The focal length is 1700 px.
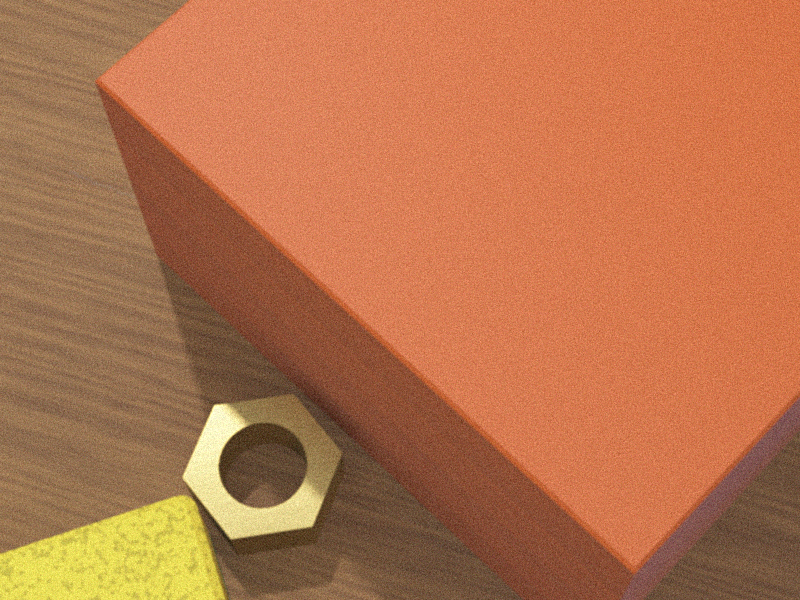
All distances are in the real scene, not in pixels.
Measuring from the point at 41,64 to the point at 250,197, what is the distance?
0.139m

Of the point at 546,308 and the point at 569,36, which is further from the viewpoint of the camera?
the point at 569,36

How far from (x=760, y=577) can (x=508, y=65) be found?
13.9cm

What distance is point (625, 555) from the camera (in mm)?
307

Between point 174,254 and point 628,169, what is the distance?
0.411 feet

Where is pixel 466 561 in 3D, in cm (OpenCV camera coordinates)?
(1.6, 6.1, 39.9)

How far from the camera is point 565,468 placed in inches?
12.32

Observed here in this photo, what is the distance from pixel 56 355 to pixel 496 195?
13.8cm

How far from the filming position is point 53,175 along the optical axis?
0.437 m

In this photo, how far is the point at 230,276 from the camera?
0.381m

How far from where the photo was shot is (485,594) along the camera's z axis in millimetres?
396

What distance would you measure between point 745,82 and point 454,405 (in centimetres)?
9.1

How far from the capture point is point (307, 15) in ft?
1.145

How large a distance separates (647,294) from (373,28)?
79mm

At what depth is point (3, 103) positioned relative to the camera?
44.5cm

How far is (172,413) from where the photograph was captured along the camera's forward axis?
1.354 feet

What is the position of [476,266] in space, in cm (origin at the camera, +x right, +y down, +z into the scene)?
(1.5, -0.6, 32.8)

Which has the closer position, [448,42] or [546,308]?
[546,308]

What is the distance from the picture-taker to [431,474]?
37.2 centimetres

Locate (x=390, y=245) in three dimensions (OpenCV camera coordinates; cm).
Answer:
(-0.2, -1.1, 33.0)
